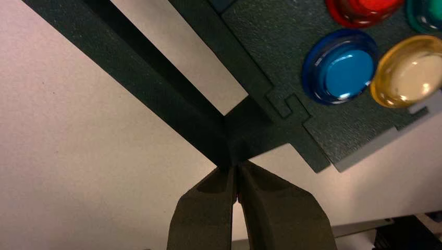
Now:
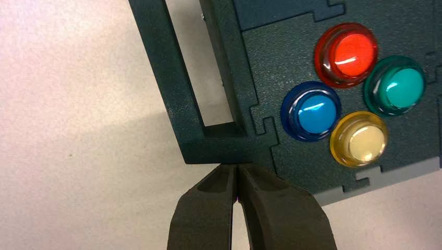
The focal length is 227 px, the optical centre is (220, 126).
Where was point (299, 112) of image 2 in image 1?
moved
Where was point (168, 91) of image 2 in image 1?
moved
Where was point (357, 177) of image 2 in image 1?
moved
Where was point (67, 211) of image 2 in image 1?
out of view
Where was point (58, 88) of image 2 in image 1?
out of view
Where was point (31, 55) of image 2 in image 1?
out of view
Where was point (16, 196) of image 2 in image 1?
out of view
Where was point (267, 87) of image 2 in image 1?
moved
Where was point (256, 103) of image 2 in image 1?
moved
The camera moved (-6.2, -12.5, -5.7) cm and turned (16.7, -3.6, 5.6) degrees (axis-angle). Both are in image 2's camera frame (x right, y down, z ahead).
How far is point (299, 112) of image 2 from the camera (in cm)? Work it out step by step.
In image 1: it moved, so can't triangulate
Estimated depth ≈ 11.4 cm
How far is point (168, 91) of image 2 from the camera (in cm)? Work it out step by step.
In image 1: it moved, so can't triangulate
Estimated depth ≈ 11.3 cm
